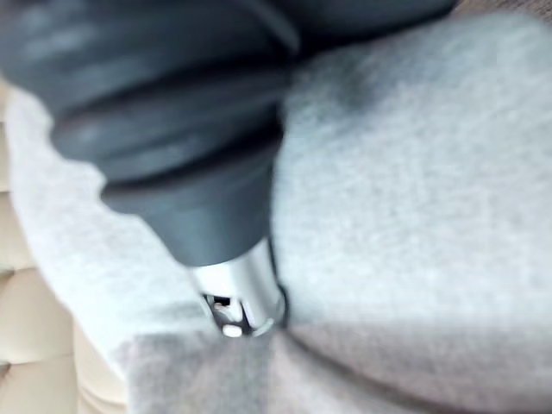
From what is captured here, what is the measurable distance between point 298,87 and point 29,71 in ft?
0.24

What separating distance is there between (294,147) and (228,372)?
2.52 inches

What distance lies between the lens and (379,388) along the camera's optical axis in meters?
0.07

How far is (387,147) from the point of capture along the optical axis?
0.212ft

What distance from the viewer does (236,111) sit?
6.1 cm

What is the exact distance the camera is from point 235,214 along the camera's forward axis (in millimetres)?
65

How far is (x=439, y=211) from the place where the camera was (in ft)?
0.20

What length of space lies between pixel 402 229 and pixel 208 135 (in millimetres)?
52

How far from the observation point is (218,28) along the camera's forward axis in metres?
0.05

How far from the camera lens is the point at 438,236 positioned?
62 mm

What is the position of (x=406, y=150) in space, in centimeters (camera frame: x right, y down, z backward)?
(3.4, -1.6, -6.3)

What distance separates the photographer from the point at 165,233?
0.211ft

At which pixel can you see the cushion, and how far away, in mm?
(413, 216), 63 mm

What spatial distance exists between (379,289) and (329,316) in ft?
0.06

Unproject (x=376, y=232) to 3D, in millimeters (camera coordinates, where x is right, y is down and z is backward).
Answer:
(27, 4, -65)
